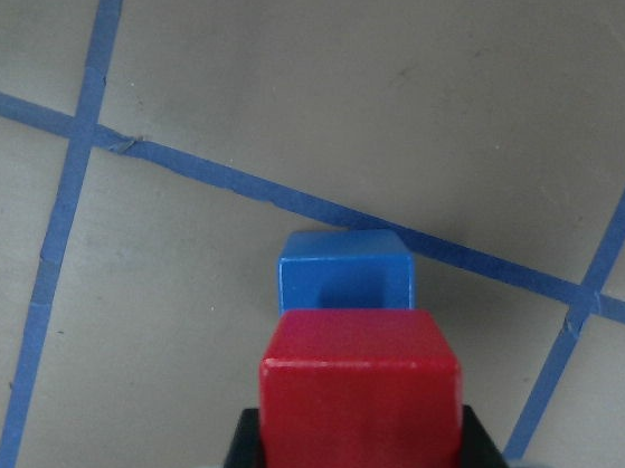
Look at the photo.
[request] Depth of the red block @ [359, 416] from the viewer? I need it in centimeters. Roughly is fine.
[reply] 13 cm
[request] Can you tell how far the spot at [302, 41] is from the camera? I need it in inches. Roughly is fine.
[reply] 9 in
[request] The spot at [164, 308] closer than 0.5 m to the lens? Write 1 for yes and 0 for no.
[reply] 1
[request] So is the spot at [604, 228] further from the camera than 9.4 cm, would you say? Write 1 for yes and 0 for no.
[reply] 1
